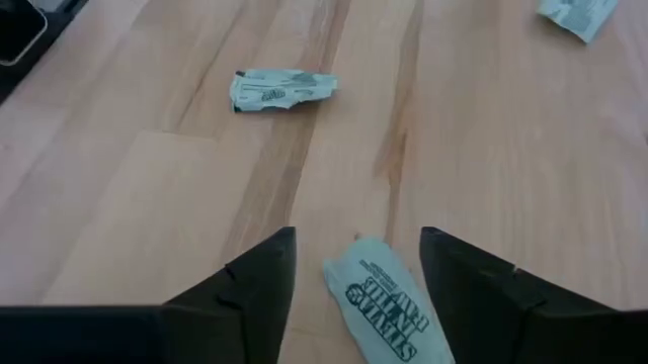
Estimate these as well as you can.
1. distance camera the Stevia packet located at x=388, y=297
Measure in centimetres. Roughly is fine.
12
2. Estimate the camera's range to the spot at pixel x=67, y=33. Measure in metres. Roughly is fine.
0.21
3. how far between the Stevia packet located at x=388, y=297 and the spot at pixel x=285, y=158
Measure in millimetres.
80
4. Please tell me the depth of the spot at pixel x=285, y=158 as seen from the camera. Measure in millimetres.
161
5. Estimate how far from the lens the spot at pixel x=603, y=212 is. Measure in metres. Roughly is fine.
0.14
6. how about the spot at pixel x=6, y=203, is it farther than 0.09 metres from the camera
yes
